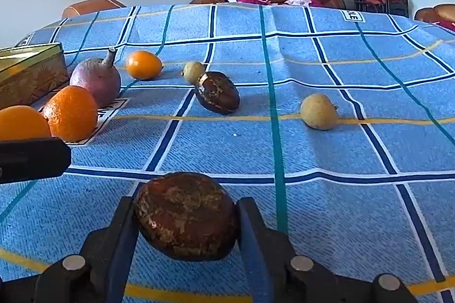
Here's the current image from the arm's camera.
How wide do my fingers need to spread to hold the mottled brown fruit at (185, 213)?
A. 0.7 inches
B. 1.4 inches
B
